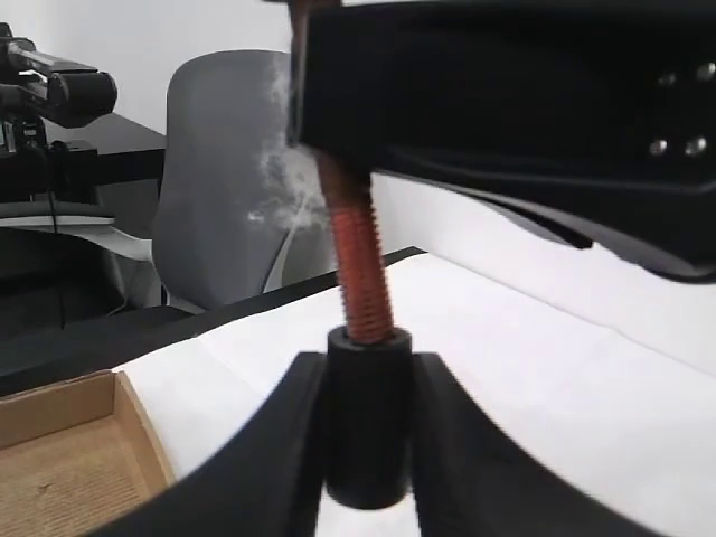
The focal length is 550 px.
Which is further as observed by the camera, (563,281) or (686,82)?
(563,281)

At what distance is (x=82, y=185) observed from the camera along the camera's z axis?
1190mm

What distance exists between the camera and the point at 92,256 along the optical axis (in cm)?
203.9

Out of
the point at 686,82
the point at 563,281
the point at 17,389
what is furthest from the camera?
the point at 563,281

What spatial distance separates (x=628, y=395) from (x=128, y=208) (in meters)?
1.125

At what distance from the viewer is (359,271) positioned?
10.6 cm

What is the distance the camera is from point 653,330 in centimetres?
61.0

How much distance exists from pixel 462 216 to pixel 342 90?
0.708 metres

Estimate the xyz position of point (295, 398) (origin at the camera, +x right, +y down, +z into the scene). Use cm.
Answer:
(-1.1, 2.6, 9.3)

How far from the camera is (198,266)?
3.470ft

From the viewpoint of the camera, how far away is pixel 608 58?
3.15 inches

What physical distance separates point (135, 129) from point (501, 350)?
1192mm

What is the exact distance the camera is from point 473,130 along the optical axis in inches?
3.36

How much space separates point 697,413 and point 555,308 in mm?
199

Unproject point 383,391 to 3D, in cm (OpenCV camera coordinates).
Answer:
(0.5, 2.8, 10.5)

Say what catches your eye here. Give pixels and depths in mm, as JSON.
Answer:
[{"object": "box", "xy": [56, 471], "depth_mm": 395}, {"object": "copper bolt", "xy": [356, 270], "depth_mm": 106}, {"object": "upright black sleeve", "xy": [368, 415], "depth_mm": 106}]

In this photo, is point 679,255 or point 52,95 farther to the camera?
point 52,95

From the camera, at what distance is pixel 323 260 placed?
40.47 inches
